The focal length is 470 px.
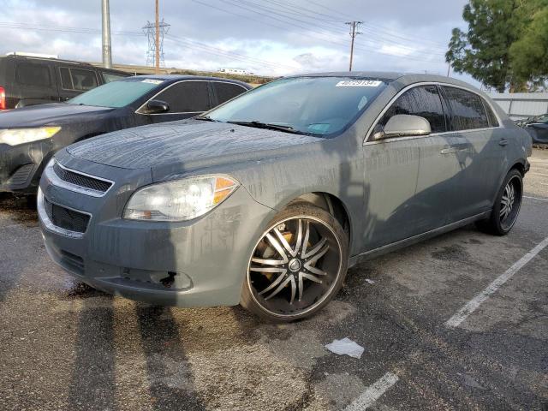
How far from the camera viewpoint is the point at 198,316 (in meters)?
3.11

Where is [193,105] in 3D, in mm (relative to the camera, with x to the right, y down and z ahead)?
(-1103, -1360, 6430)

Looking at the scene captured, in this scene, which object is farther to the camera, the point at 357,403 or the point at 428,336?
the point at 428,336

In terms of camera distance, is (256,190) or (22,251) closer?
(256,190)

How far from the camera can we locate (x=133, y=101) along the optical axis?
18.8 feet

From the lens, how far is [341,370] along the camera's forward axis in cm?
258

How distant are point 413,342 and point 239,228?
132 centimetres

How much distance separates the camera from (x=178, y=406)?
87.7 inches

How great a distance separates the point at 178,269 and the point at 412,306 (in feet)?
5.98

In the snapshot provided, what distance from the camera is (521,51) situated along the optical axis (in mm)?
27438

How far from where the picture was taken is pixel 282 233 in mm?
3025

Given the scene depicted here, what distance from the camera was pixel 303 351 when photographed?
9.02 feet

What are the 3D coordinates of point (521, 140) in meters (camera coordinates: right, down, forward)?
(2.76, -0.72, 5.25)

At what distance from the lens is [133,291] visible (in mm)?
2547

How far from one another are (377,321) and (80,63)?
7832 millimetres

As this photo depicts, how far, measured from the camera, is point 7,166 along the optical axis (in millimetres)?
4879

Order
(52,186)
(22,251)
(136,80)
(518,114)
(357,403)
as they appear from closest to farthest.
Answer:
(357,403) → (52,186) → (22,251) → (136,80) → (518,114)

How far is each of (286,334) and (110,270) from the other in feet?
3.72

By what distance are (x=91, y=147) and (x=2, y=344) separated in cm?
129

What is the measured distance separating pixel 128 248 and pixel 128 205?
23 cm

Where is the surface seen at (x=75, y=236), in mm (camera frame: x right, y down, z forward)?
(-1119, 176, 2662)

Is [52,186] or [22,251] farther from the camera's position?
[22,251]

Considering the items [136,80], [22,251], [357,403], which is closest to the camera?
[357,403]
